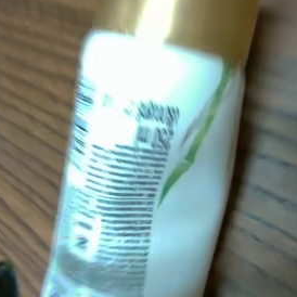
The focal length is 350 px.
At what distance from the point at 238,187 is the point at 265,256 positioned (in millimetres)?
24

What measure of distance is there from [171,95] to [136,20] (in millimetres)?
21

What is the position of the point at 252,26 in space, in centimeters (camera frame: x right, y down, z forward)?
(3.1, -3.6, 10.3)

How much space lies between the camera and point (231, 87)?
0.321ft

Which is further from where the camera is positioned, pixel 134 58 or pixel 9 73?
pixel 9 73

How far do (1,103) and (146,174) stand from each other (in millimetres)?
117

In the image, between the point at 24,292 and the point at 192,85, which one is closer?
the point at 192,85

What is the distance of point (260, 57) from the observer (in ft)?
0.389

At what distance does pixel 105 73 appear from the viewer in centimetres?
9.2

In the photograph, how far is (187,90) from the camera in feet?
0.299

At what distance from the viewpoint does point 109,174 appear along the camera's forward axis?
94 millimetres

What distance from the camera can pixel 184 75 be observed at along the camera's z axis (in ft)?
0.295

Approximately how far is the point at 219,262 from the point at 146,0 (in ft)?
0.292

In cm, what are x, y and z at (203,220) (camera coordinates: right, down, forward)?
(1.6, 2.2, 10.4)

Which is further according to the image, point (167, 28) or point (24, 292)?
point (24, 292)

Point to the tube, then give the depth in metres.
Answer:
(140,176), 0.094 metres

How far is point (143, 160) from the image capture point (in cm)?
9.3

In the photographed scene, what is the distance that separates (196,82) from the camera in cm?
9.1
